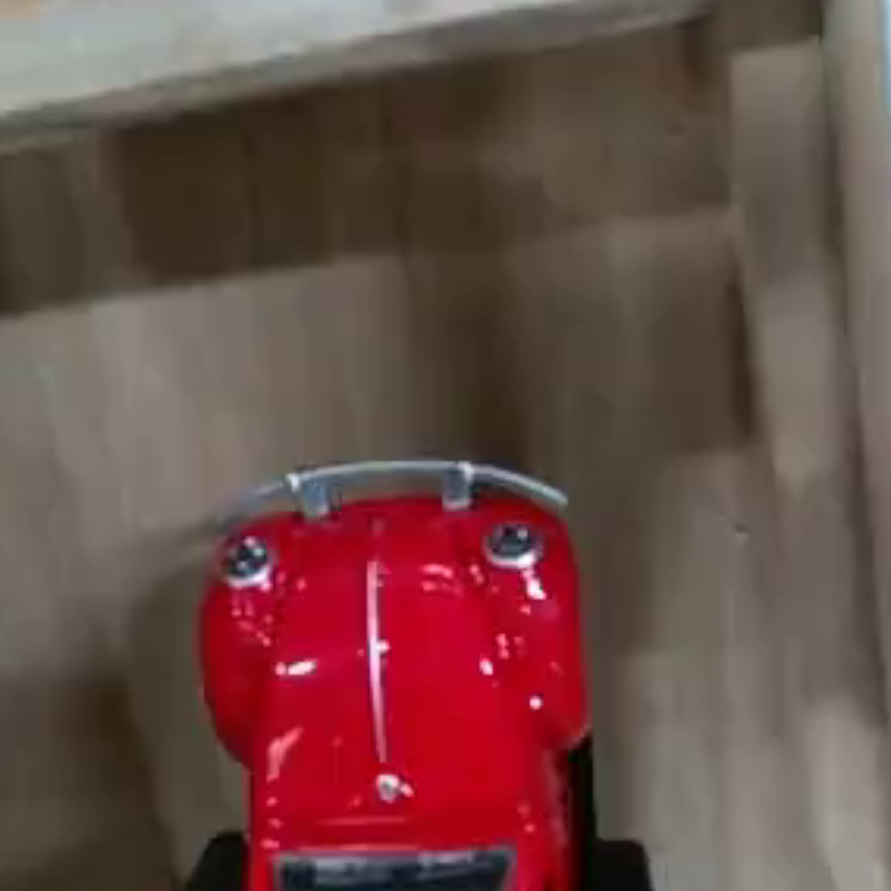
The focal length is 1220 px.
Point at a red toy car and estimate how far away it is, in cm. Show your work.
Pixel: (390, 641)
Opposite edges: (252, 851), (572, 851)
Size in pixels = 572 - 252 = 320 px
Actual size ≈ 3.3 cm
Distance = focal length × actual size / size in pixels = 1220 × 3.3 / 320 = 12.6 cm
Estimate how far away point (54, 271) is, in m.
0.164
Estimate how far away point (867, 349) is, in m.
0.118
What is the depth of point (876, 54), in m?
0.094
